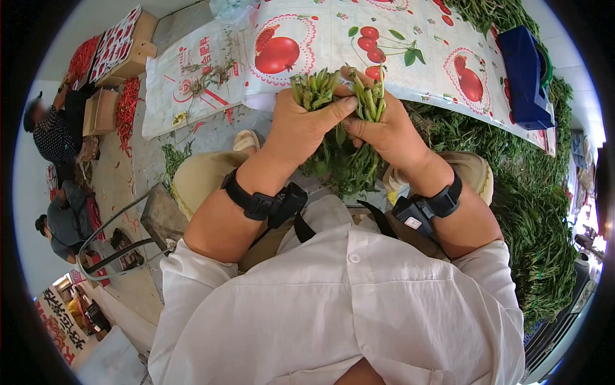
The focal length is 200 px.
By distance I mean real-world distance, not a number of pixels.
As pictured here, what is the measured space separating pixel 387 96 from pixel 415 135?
0.053 meters

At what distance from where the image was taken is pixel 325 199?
0.434 metres

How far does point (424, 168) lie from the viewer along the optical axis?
198mm

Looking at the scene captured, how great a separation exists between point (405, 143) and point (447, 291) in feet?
0.527

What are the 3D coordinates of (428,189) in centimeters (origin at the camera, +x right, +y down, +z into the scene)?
(14.3, -0.3, 21.0)

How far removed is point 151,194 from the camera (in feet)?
2.531

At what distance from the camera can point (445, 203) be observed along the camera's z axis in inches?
8.04

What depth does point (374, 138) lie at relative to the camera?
0.195m

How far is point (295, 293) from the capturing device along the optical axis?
166 millimetres

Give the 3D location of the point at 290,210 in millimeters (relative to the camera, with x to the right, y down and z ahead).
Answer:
(-29, 25, 271)

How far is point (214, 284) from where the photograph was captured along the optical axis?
198mm

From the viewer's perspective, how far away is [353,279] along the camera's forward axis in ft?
0.559

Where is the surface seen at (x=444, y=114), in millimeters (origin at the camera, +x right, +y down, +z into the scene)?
(536, -314, 613)

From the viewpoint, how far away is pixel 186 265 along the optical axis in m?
0.188

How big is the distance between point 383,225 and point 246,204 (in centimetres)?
24.6

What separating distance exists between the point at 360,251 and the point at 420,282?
7.3 cm
